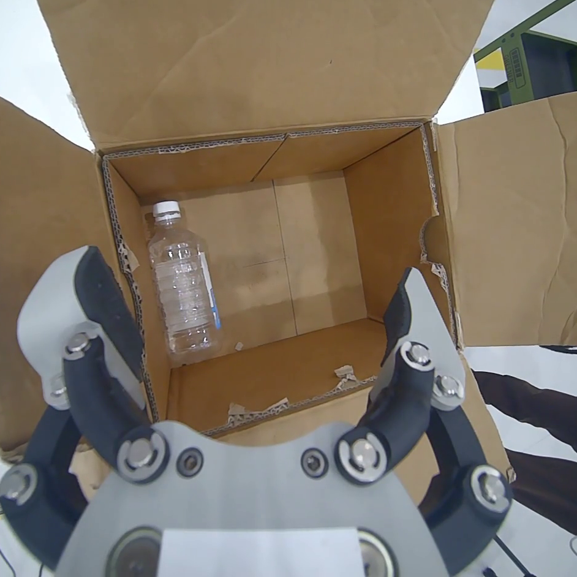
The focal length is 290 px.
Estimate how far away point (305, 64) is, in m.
0.200
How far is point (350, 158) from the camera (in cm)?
36.3
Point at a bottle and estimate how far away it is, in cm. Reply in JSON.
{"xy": [177, 252], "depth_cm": 32.6}
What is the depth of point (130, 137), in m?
0.209
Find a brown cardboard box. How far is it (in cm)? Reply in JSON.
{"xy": [267, 81], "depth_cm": 20.3}
